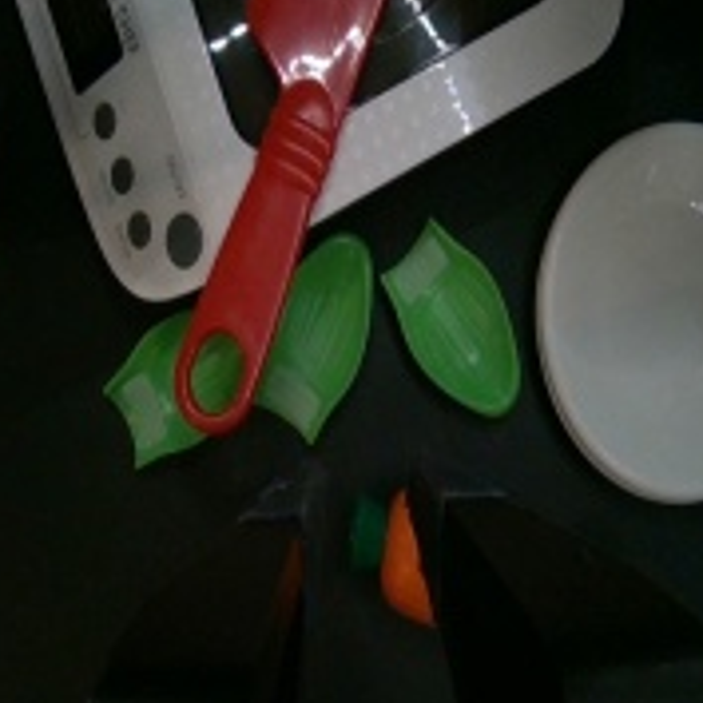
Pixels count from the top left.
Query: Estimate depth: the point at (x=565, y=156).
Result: 27.1 centimeters
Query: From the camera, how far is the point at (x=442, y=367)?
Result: 25.7 centimeters
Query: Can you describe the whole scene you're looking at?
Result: I'm looking down at a dark surface with a white device that looks like a kitchen scale at the top, and a red spatula resting across it and over some green leaf-shaped pieces. White round dishes sit at the right edge. Near the bottom, an orange object with a green end is partly visible between the dark jaws of my gripper.
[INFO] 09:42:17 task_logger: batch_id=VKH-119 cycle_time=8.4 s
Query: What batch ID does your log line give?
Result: The batch ID is VKH-119.
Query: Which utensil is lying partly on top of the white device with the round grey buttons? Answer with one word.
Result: Spatula
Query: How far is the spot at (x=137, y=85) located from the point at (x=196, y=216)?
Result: 4.5 centimeters
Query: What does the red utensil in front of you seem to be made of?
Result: It seems to be made of smooth, shiny plastic.
